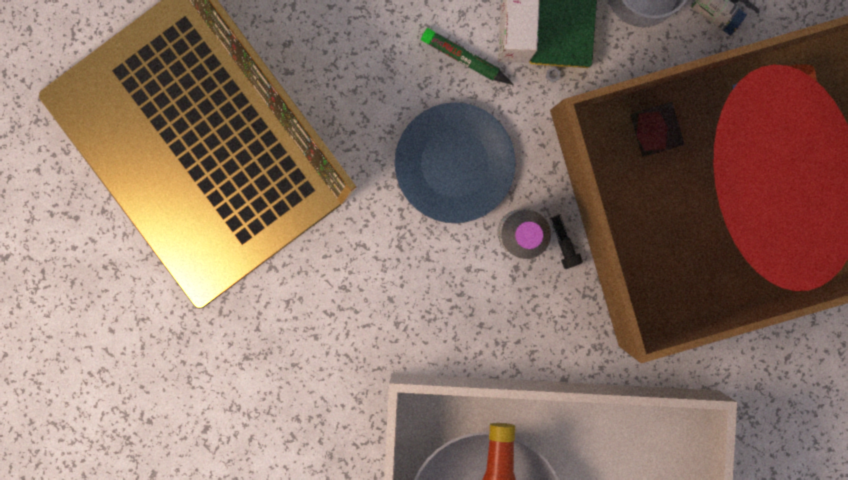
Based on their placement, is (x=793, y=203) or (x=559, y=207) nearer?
(x=793, y=203)

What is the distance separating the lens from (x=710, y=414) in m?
2.07

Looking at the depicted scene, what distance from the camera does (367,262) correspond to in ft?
6.80

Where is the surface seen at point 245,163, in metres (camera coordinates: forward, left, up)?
(2.057, 0.216, 0.092)

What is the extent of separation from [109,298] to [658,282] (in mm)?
668

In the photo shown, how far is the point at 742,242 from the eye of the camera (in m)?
1.79

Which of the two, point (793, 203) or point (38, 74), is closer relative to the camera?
point (793, 203)

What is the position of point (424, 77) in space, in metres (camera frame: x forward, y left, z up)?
(2.067, -0.001, 0.197)

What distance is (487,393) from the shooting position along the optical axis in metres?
1.96

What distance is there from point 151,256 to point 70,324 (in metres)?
0.13

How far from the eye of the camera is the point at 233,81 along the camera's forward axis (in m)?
2.05

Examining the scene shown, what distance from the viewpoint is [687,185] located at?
2066 millimetres

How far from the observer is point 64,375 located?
207.6 centimetres

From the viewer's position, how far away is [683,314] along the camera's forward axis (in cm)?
206.9

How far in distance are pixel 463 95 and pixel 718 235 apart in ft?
1.16

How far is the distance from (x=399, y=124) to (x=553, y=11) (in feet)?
0.75
